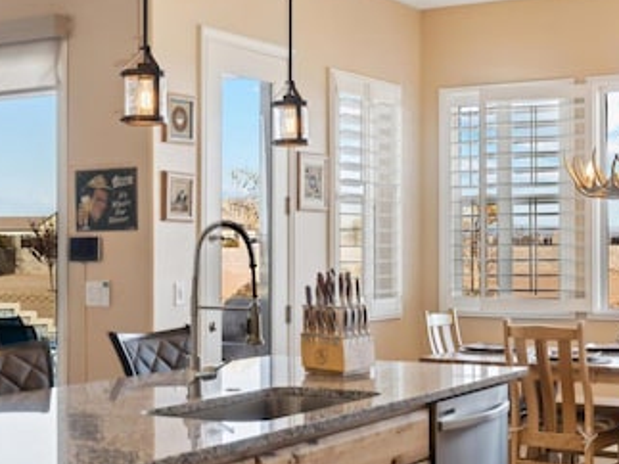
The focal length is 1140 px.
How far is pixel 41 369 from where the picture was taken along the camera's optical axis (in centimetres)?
413

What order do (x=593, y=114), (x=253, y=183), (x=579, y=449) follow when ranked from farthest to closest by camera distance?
1. (x=593, y=114)
2. (x=253, y=183)
3. (x=579, y=449)

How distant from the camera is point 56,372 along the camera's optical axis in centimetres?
598

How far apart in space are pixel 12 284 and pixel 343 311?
2.88 m

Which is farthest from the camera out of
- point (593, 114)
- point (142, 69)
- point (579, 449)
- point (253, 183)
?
point (593, 114)

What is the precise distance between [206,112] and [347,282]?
7.41ft

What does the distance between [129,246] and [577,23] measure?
12.2ft

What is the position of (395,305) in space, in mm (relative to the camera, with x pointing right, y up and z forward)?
(598, -513, 7928)

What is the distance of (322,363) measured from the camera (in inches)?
158

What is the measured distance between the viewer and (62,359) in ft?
19.5

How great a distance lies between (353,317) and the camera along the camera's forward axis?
4.04 meters

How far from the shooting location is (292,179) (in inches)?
268

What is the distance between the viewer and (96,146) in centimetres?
582

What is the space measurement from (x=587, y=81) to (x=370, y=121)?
1496mm

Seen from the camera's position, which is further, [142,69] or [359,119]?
[359,119]

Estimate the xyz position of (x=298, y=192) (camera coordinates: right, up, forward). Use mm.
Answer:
(-69, 234, 6851)

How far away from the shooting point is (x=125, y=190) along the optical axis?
5.72m

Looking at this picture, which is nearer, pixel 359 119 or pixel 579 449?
pixel 579 449

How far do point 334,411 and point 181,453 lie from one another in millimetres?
785

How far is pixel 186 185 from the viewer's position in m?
5.87

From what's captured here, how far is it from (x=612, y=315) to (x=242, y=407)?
4669 millimetres

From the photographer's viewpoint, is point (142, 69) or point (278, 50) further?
point (278, 50)

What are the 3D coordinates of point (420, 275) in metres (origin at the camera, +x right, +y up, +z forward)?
(0.81, -0.31, 8.32)
